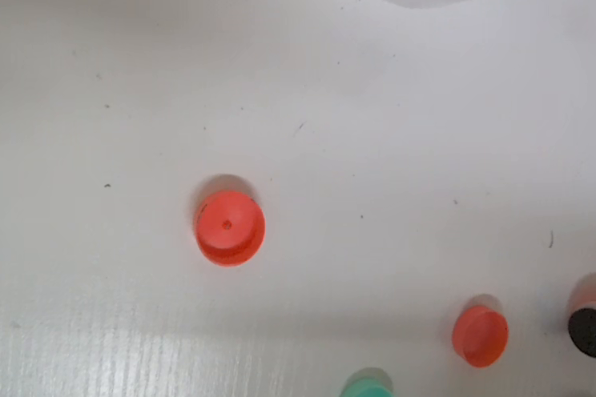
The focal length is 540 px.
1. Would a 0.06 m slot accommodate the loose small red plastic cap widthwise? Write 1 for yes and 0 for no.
1
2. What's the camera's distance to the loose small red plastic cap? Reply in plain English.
It's roughly 0.202 m from the lens.
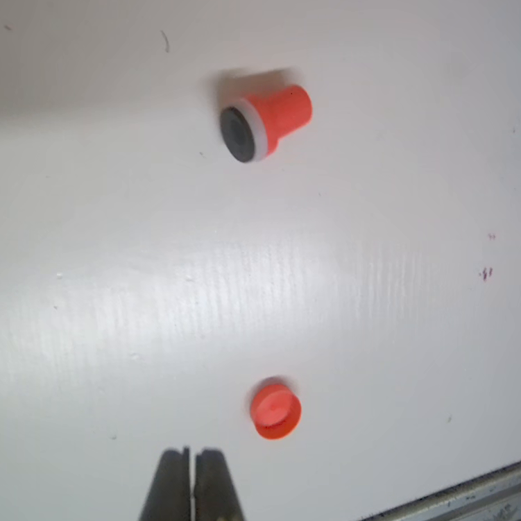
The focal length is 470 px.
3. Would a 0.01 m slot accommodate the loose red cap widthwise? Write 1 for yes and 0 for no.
0
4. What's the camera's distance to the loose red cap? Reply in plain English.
It's roughly 0.245 m from the lens.
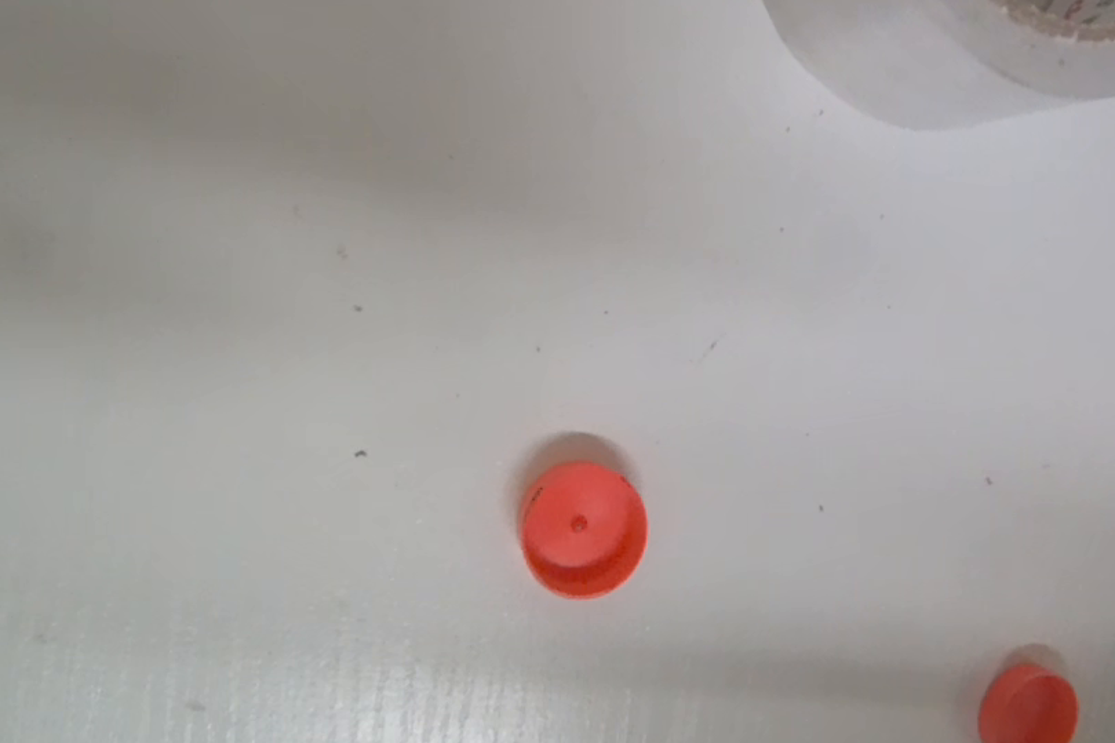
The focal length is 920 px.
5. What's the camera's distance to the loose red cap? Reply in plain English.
It's roughly 0.193 m from the lens.
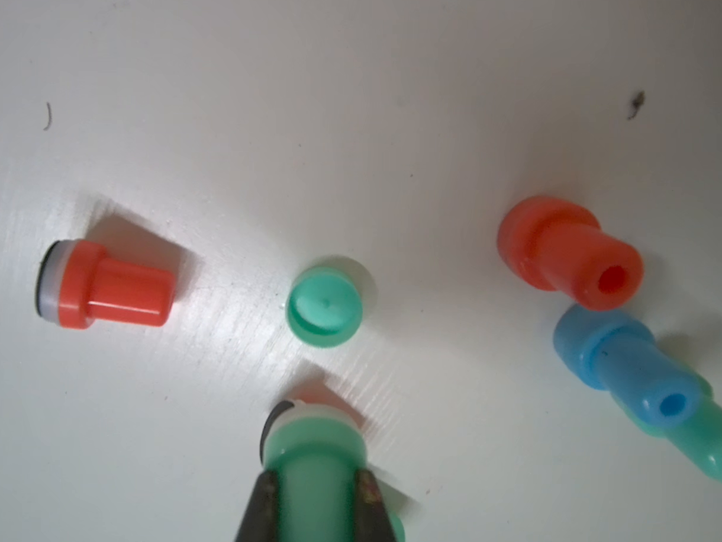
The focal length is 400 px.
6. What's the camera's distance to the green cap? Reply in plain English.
It's roughly 0.140 m from the lens.
